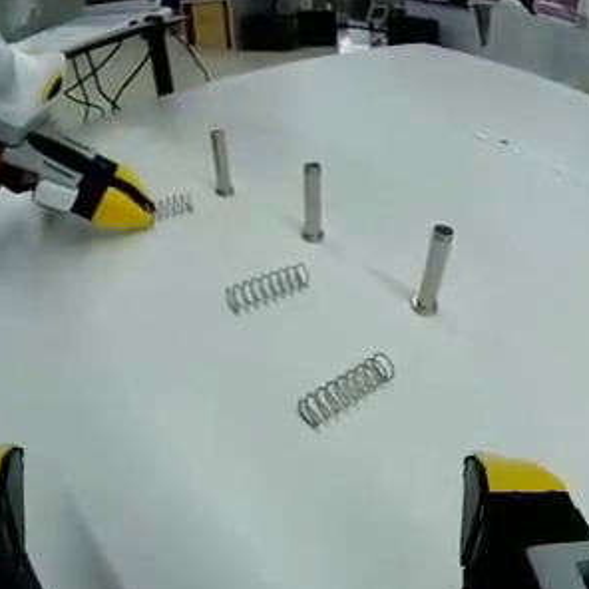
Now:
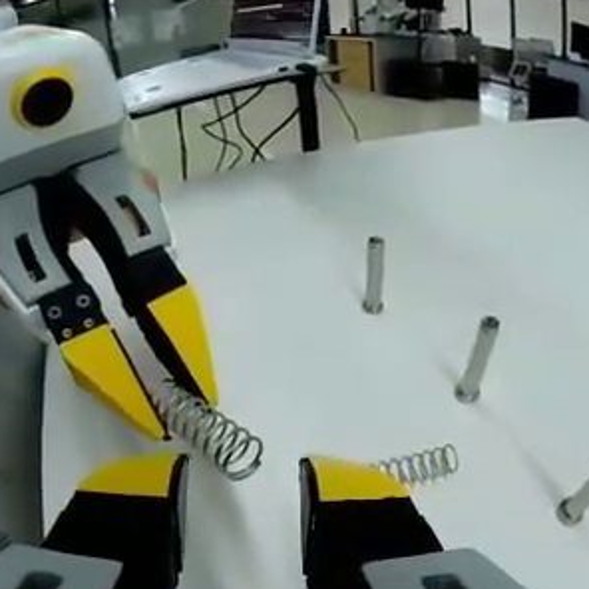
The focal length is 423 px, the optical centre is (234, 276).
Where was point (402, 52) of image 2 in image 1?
[257, 8]
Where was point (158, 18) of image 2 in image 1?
[13, 5]
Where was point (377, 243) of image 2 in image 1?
[219, 135]
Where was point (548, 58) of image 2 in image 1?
[406, 0]
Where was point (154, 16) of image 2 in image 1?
[9, 3]
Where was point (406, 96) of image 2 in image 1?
[264, 49]
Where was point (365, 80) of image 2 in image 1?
[221, 39]
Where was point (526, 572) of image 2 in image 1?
[396, 348]
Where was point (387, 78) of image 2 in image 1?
[242, 34]
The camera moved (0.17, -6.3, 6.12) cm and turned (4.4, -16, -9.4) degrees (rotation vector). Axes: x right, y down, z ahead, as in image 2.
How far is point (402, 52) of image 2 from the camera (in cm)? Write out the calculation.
Same point in image 1: (257, 8)
Lens distortion: too large to triangulate
Estimated depth ≈ 393.4 cm
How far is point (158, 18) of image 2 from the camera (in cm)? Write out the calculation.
Same point in image 1: (13, 5)
Lens distortion: too large to triangulate
Estimated depth ≈ 474.0 cm
